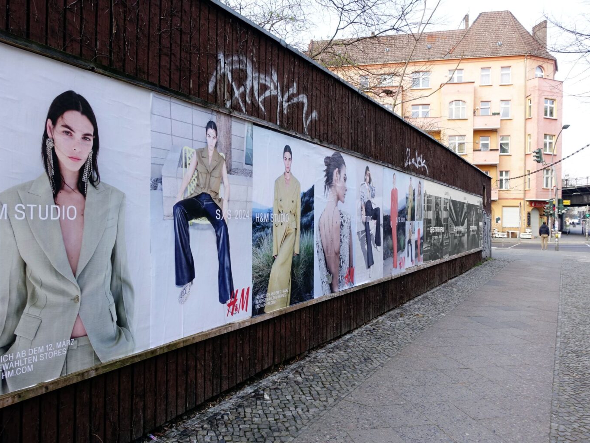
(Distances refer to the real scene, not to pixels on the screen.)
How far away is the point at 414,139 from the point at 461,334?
5.14 metres

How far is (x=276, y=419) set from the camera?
12.6ft

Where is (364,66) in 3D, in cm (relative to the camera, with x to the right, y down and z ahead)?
(227, -506, 1480)

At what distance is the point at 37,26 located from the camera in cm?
258

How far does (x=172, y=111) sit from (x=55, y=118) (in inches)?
43.0

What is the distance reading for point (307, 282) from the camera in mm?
5769

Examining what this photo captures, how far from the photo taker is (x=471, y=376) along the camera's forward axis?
16.9 feet

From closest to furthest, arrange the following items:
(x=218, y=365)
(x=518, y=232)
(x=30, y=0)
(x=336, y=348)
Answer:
(x=30, y=0), (x=218, y=365), (x=336, y=348), (x=518, y=232)

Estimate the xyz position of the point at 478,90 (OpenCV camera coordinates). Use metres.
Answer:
(18.22, -13.02, 45.31)

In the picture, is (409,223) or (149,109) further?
(409,223)

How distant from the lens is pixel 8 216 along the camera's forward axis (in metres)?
2.39

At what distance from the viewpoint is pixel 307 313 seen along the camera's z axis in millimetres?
5828

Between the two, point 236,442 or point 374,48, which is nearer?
point 236,442

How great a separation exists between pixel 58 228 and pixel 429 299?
919 centimetres

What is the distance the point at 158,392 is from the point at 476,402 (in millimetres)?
2972

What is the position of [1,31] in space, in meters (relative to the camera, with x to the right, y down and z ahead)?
(-1.57, -1.02, 2.37)

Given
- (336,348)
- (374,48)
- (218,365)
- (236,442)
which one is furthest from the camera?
(374,48)

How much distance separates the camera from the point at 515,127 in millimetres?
45013

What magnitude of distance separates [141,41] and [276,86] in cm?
203

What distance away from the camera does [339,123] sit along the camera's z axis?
6825mm

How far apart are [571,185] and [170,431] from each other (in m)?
57.9

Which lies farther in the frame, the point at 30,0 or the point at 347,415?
the point at 347,415

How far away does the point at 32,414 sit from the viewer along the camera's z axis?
258 cm
